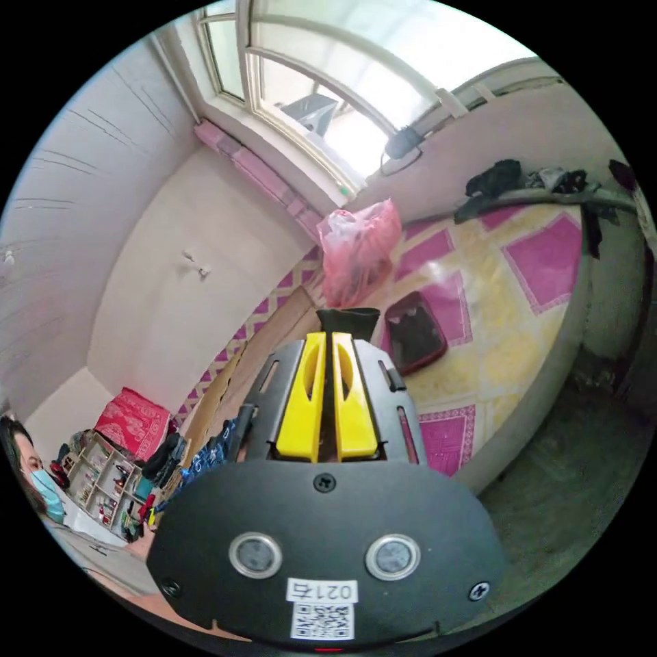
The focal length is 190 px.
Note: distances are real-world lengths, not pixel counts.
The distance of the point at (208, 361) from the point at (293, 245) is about one hundred ninety-seven centimetres.
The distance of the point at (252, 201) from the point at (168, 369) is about two hundred sixty-seven centimetres.
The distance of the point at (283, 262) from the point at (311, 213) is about sixty-eight centimetres.
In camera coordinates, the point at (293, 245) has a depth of two hundred seventeen centimetres.
